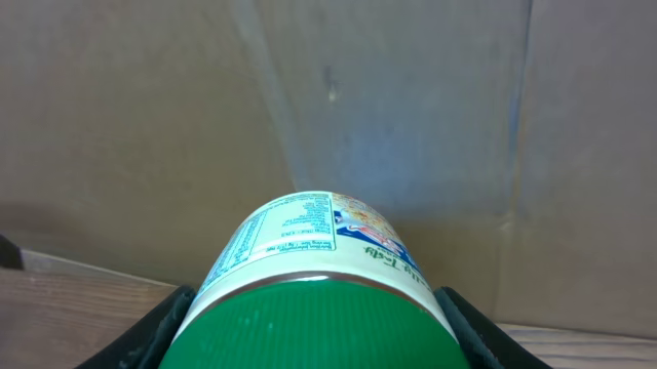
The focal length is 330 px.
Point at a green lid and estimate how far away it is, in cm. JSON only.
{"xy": [332, 324], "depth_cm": 5.9}
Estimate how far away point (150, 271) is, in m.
0.415
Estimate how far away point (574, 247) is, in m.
0.215
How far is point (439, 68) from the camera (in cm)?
16.8
